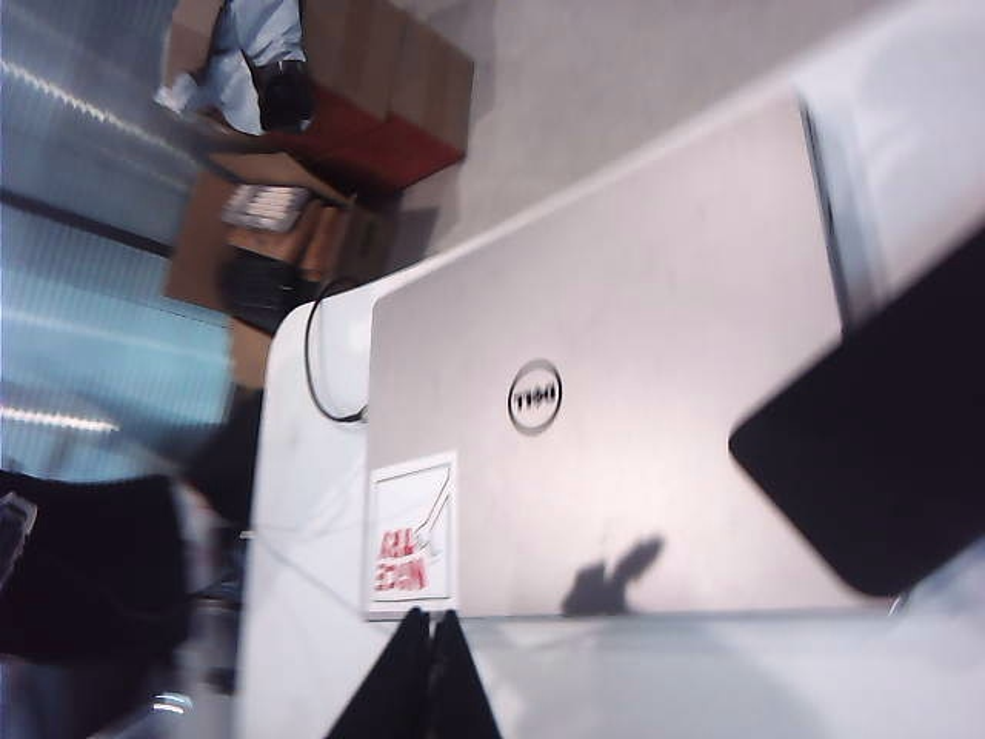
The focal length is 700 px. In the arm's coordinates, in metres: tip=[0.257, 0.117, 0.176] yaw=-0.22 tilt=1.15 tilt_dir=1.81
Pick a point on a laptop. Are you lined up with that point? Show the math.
Laptop: pixel (565, 376)
Going straight down, the gripper lands at: (935, 669)
Offset right in the image ≈ -0.140 m
Offset up in the image ≈ 0.140 m
Image right, in the arm's axes = (cos(yaw), sin(yaw)) = (cos(-0.22), sin(-0.22)) = (0.976, -0.218)
Image up, in the arm's axes = (-sin(yaw), cos(yaw)) = (0.218, 0.976)
Move = offset right * image right + offset up * image up = -0.140 * (0.976, -0.218) + 0.140 * (0.218, 0.976) = (-0.106, 0.167) m
Goal = tip + move = (0.257, 0.117) + (-0.106, 0.167) = (0.151, 0.284) m
Distance to move = sqrt((-0.106)^2 + 0.167^2) = 0.198 m
Lined up (within 0.02 m)? 0.198 >= 0.02, so no
